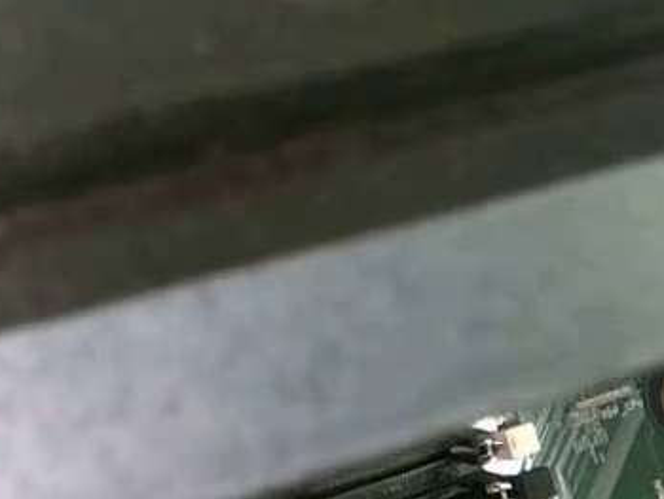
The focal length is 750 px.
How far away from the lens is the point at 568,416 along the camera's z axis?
0.186 metres

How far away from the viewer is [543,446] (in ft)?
0.601

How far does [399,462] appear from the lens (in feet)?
0.566

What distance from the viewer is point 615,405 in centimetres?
18.9

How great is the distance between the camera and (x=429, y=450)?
175 mm

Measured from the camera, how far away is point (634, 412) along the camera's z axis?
190 millimetres
